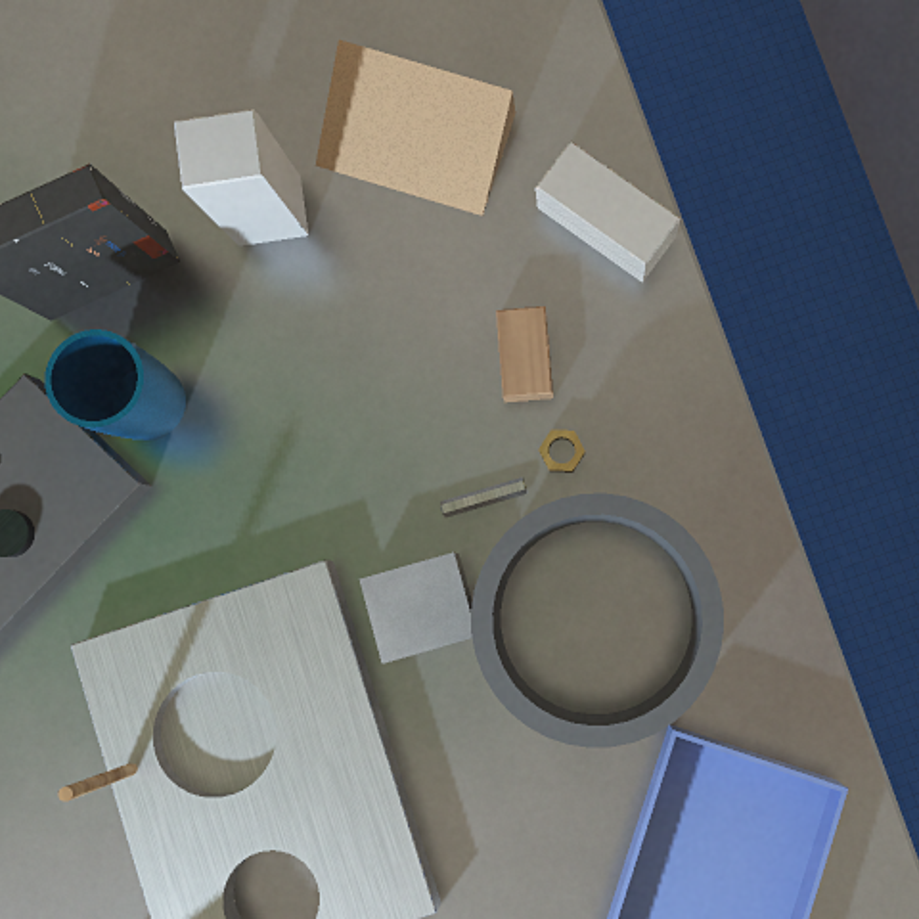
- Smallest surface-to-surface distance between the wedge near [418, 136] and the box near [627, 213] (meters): 0.021 m
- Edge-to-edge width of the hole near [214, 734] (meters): 0.047 m
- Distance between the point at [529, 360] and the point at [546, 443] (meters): 0.033 m
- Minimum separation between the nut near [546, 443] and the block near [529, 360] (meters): 0.013 m
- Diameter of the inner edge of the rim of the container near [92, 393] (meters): 0.031 m
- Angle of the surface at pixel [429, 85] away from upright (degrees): 61 deg
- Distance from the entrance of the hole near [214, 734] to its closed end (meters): 0.010 m
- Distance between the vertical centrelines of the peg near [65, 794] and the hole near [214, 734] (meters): 0.034 m
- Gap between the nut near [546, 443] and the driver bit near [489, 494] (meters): 0.010 m
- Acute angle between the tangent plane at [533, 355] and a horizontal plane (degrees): 0 deg
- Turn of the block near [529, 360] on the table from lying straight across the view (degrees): 86 deg
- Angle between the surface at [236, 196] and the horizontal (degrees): 90 deg
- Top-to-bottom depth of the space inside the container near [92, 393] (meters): 0.058 m
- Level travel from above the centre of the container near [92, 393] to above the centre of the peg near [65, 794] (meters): 0.144 m
